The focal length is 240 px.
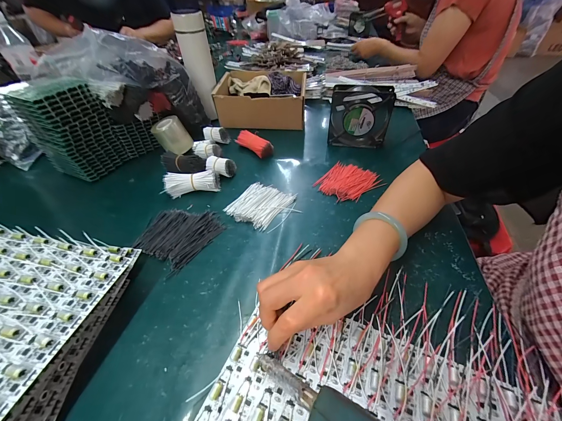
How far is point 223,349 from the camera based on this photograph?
258 millimetres

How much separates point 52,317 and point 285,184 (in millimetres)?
349

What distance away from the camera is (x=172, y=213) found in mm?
392

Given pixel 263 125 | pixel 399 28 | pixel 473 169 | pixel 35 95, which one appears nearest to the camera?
pixel 473 169

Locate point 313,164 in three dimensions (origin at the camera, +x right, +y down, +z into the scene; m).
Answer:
(0.066, -0.094, 0.492)

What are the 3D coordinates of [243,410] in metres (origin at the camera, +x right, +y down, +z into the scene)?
(-0.035, 0.183, 0.219)

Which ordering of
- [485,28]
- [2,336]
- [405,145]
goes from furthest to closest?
1. [485,28]
2. [405,145]
3. [2,336]

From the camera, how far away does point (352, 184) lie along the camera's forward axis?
0.433m

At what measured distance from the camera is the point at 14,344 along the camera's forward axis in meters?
0.208

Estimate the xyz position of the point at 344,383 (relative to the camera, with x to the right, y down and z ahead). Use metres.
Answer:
(0.061, 0.167, 0.231)

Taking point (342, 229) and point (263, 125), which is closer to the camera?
point (342, 229)

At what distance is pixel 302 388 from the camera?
16.9 centimetres

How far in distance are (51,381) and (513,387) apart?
0.427m

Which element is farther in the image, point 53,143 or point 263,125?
point 263,125

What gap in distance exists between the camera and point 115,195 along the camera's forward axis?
1.584ft

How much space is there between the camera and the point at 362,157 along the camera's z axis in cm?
52.5

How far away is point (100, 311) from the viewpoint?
0.870 ft

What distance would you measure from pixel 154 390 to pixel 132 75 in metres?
0.474

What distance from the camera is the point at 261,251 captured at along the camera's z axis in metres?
0.346

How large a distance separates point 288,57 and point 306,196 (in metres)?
0.686

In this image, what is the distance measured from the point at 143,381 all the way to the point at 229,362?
0.276 ft

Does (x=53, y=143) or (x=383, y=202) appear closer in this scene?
(x=383, y=202)

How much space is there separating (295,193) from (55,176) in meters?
0.486
